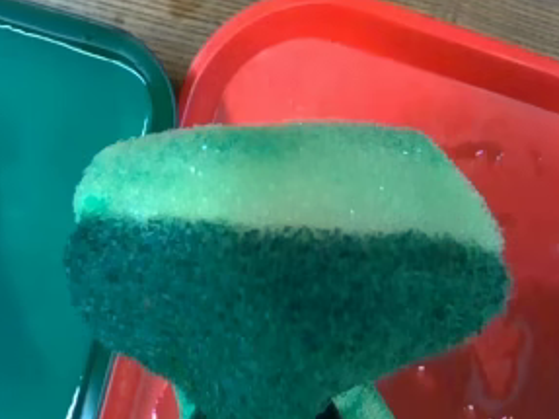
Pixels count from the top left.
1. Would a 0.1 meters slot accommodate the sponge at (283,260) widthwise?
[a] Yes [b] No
a
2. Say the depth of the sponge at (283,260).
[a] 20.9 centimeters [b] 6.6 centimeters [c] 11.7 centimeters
b
